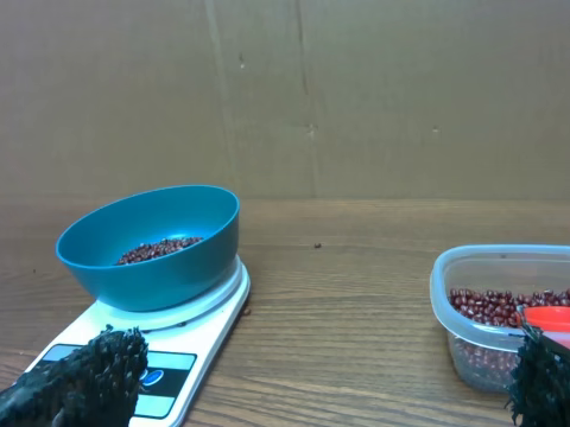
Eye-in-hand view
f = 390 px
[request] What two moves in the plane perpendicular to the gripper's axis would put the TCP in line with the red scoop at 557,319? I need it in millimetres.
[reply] 153 millimetres to the right; 106 millimetres down
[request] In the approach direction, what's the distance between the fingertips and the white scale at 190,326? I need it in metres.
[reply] Roughly 0.199 metres
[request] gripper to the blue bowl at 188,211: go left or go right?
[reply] Left
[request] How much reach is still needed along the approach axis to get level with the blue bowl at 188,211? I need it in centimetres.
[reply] Roughly 33.7 centimetres
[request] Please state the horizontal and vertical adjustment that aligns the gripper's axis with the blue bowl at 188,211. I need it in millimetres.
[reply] 173 millimetres to the left; 116 millimetres down
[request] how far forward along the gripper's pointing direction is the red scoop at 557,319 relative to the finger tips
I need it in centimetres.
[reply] Roughly 13.8 centimetres
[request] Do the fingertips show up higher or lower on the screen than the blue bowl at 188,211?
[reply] Lower
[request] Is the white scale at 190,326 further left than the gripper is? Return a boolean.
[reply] True
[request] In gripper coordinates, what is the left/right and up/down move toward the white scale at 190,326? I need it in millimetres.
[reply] 131 millimetres to the left; 168 millimetres down
